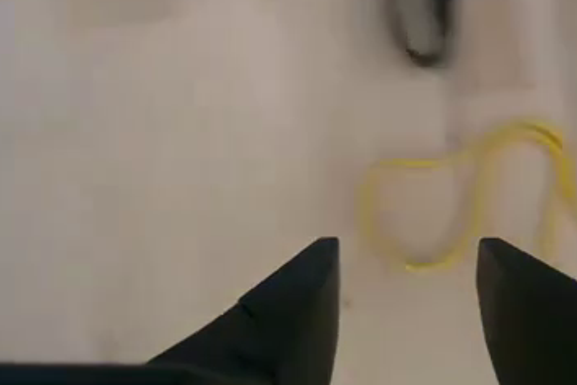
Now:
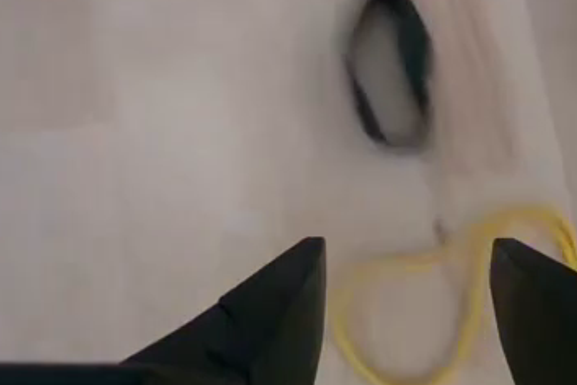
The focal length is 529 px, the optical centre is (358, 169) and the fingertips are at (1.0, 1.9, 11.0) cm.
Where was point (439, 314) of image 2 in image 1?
[446, 207]
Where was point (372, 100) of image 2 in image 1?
[404, 21]
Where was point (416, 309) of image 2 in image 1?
[427, 201]
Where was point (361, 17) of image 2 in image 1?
out of view
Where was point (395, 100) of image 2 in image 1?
[423, 23]
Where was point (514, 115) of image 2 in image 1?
[524, 44]
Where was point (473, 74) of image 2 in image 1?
[492, 6]
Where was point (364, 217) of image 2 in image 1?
[388, 122]
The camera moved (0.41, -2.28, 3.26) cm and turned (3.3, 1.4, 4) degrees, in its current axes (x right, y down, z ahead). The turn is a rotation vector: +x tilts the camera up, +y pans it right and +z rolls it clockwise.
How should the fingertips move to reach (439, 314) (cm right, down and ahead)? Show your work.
In image 1: (446, 207)
Lens distortion: small
Corrected for the turn = (446, 207) rotated by (-3.3, -1.4, -4) degrees = (437, 232)
Parallax in y = 232 - 314 = -82 px
Pixels from centre = 232 - 169 = 63 px
Depth = (focal length * move down - pixels from centre * move ahead) / parallax = (529 * (-2.28) - 63 * 3.26) / (-82) = (-1206.12 - 205.38) / (-82) = -1411.5 / (-82) = 17.2 cm
Right of the camera = (x - centre x) * depth / focal length = (439 - 358) * 17.2 / 529 = 2.6 cm
Down from the camera = (y - centre y) * depth / focal length = (314 - 169) * 17.2 / 529 = 4.7 cm
From the fingertips = (right, down, depth) - fingertips = (2.6, 4.7, 17.2) - (1.0, 1.9, 11.0) = (1.6, 2.8, 6.2) cm
Is that point where the fingertips would close? no
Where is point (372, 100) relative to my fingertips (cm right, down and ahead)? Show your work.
In image 1: (404, 21)
Lens distortion: small
Corrected for the turn = (404, 21) rotated by (-3.3, -1.4, -4) degrees = (381, 51)
Parallax in y = 51 - 100 = -49 px
Pixels from centre = 51 - 169 = -118 px
Depth = (focal length * move down - pixels from centre * move ahead) / parallax = (529 * (-2.28) - (-118) * 3.26) / (-49) = (-1206.12 - (-384.68)) / (-49) = -821.44 / (-49) = 16.8 cm
Right of the camera = (x - centre x) * depth / focal length = (372 - 358) * 16.8 / 529 = 0.4 cm
Down from the camera = (y - centre y) * depth / focal length = (100 - 169) * 16.8 / 529 = -2.2 cm
From the fingertips = (right, down, depth) - fingertips = (0.4, -2.2, 16.8) - (1.0, 1.9, 11.0) = (-0.6, -4.1, 5.8) cm
Is that point where the fingertips would close? no
